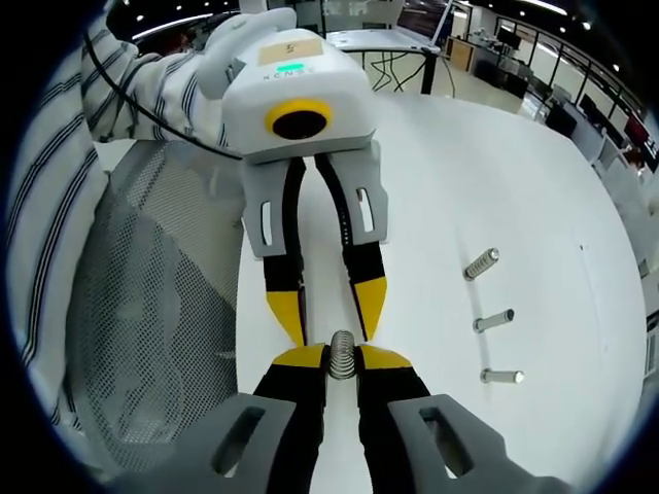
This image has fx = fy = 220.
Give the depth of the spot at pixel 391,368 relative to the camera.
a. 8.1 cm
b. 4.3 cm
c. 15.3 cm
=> a
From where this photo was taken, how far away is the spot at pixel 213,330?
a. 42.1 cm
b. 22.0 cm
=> b
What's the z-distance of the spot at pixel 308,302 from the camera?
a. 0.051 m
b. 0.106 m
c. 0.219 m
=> c
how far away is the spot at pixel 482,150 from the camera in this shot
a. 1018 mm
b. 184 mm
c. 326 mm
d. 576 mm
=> c
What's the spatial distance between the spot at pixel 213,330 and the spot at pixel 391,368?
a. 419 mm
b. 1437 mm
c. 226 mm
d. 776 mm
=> c
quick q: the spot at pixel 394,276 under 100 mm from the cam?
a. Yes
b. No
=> b
